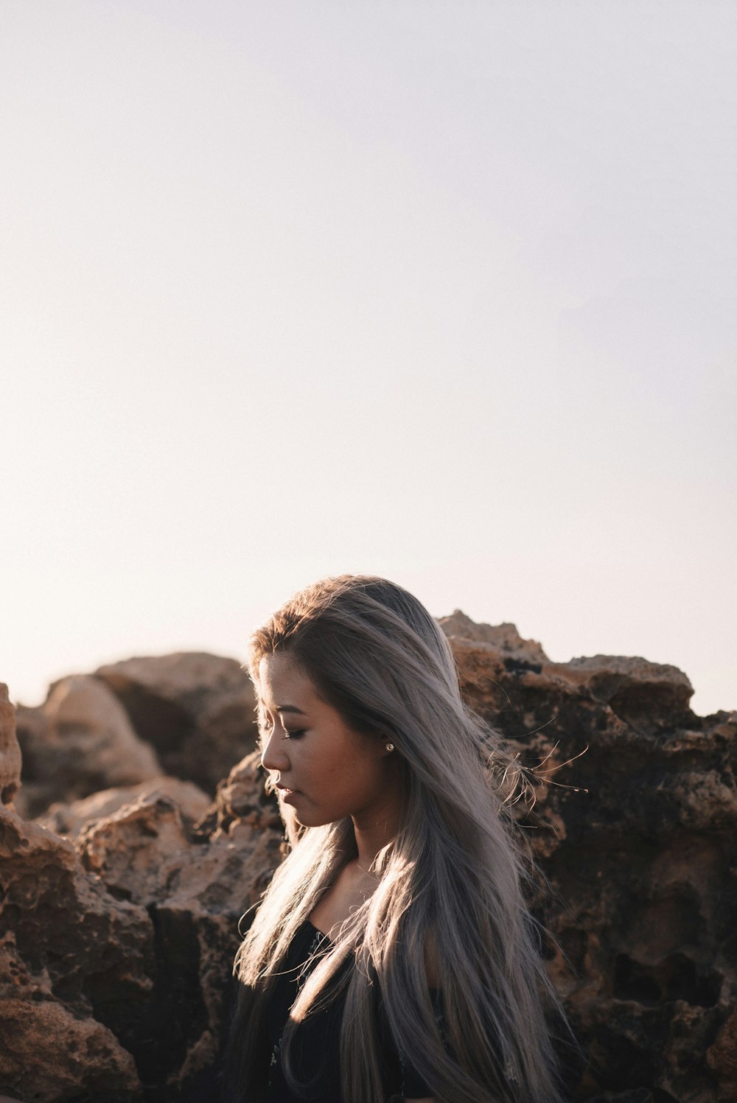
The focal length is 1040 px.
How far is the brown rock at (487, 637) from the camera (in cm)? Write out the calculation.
Edges: (439, 622), (546, 654)
Actual span ≈ 37.0 cm
Span in pixels = √((546 − 439)² + (654 − 622)²) = 112 px
Distance from the camera = focal length × actual span / span in pixels = 1040 × 37.0 / 112 = 343.6 cm
